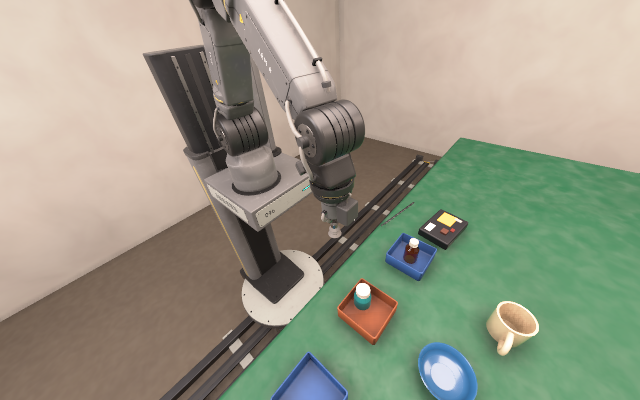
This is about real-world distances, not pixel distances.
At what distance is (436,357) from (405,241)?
29.7cm

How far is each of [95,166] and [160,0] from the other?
3.735 ft

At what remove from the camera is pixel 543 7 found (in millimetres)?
1554

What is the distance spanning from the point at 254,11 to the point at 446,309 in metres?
0.661

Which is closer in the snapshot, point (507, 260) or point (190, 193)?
point (507, 260)

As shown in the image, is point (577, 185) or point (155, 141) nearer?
point (577, 185)

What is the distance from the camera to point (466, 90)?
208.0cm

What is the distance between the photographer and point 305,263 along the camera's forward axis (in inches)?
50.71

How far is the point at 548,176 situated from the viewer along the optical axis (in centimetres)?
87.5

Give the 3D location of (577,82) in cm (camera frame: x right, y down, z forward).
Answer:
(184.1, -84.0, 162.2)

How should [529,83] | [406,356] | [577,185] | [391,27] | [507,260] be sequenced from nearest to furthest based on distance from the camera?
[406,356]
[507,260]
[577,185]
[529,83]
[391,27]

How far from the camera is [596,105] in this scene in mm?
1618

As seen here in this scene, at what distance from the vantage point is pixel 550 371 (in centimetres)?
42.5

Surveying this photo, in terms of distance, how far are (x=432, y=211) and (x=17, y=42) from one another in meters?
2.064

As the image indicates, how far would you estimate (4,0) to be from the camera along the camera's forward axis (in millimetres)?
1047

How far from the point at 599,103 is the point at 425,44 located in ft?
4.439

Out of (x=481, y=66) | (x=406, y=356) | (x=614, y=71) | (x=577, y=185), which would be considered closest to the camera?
(x=406, y=356)

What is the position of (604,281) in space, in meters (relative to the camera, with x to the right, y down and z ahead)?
(0.685, 0.196, 0.546)

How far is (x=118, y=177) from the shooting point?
160.2 cm

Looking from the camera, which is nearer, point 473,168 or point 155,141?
point 473,168

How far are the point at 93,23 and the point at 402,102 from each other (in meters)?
2.522

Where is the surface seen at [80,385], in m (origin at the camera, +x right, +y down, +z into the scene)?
(-1.196, 0.926, 1.133)

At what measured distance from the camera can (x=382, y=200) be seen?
6.701ft
